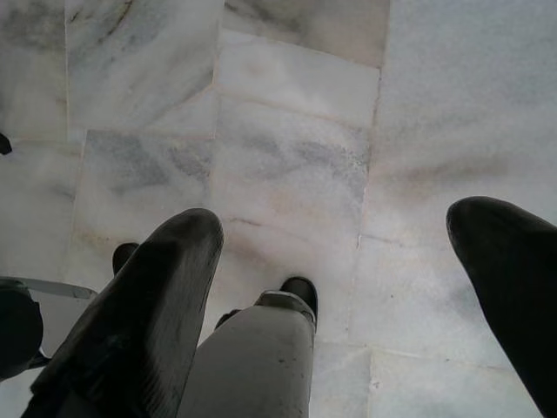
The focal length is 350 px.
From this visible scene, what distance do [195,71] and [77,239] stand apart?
0.384 metres

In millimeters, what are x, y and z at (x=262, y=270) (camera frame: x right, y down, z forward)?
(-28, 110, 619)

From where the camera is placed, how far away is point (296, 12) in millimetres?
636

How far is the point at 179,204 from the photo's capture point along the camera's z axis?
0.643 metres

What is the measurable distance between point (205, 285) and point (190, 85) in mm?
630

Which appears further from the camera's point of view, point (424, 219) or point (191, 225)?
point (424, 219)

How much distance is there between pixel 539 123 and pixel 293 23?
45.4 centimetres

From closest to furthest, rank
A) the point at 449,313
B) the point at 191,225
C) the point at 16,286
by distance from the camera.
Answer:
the point at 191,225 → the point at 16,286 → the point at 449,313

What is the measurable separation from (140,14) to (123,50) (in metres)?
0.079

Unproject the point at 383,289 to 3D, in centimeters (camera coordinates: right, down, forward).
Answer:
(17.8, 13.8, 59.4)

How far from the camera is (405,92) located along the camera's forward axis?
60.7 cm

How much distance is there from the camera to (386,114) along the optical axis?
1.996 ft

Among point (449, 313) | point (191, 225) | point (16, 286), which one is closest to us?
point (191, 225)

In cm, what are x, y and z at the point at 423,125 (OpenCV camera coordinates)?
(25.0, -14.1, 60.1)

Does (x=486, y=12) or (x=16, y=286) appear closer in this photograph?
(x=16, y=286)

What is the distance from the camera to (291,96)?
62.9 cm

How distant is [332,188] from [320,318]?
22.4 cm

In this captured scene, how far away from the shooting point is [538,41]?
1.929 ft

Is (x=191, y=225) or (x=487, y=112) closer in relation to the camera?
(x=191, y=225)

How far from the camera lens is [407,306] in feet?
1.932

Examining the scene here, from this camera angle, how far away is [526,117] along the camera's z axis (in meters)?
0.583

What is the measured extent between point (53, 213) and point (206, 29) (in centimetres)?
45.6

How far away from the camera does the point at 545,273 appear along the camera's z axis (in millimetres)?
67
